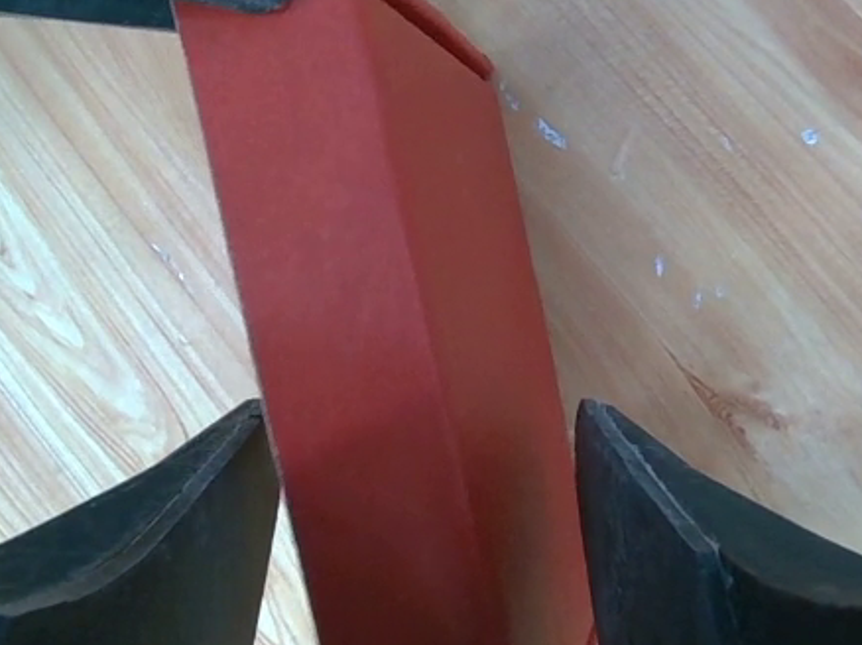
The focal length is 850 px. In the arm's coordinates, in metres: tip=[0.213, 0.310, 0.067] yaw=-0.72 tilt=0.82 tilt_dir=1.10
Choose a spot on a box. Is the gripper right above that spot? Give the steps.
Box: at (386, 250)
Going straight down, the gripper lands at: (392, 425)
Error right in the image: about 0.011 m
Error up in the image: about 0.030 m
Image right, in the arm's axes = (cos(yaw), sin(yaw)) = (cos(-0.72), sin(-0.72)) = (0.752, -0.659)
Image up, in the arm's axes = (-sin(yaw), cos(yaw)) = (0.659, 0.752)
Move = error right * image right + error up * image up = 0.011 * (0.752, -0.659) + 0.030 * (0.659, 0.752) = (0.028, 0.015) m
New position = tip + move = (0.213, 0.310) + (0.028, 0.015) = (0.241, 0.325) m
Length of the move = sqrt(0.028^2 + 0.015^2) = 0.032 m
Lined up (within 0.02 m)? 0.032 >= 0.02, so no
